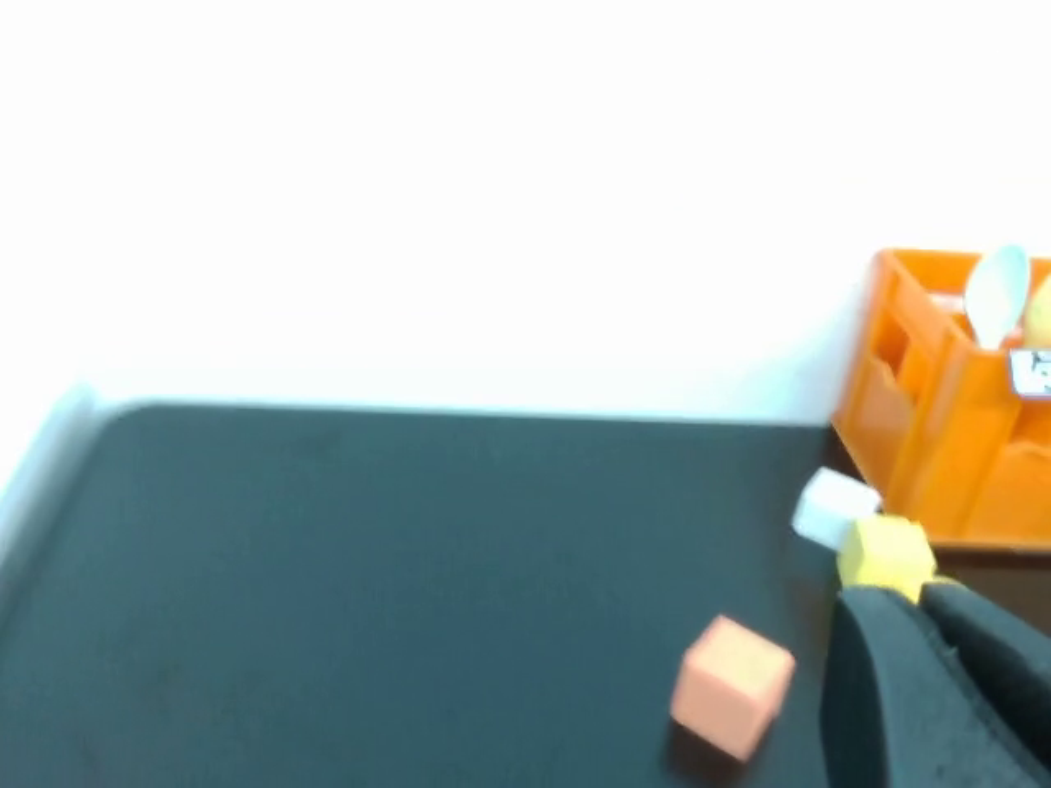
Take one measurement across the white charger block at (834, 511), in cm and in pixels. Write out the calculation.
Actual size ≈ 4.4 cm
Endpoints: (819, 542), (851, 478)
Size in pixels = √((851 - 819)² + (542 - 478)²) = 72 px
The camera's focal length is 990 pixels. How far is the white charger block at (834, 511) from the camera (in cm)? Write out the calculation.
Depth = focal length · actual size / size in pixels = 990 · 4.4 / 72 = 60.5 cm
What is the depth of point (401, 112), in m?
0.562
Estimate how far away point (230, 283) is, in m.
0.611
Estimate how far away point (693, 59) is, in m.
0.556
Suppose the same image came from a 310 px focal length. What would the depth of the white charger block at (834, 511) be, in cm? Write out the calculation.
Depth = focal length · actual size / size in pixels = 310 · 4.4 / 72 = 18.9 cm
